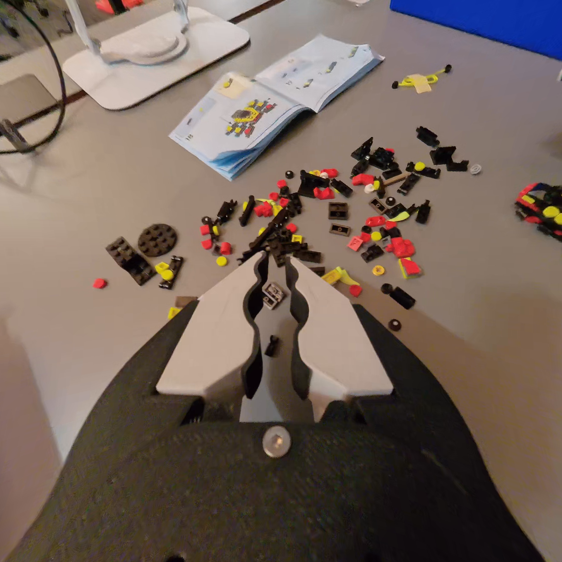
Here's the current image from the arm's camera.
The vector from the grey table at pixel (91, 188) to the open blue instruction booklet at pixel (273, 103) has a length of 201 millimeters.
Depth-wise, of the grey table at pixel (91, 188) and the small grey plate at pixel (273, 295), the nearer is the small grey plate.
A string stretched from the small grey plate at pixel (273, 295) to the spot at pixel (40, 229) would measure 226 millimeters.
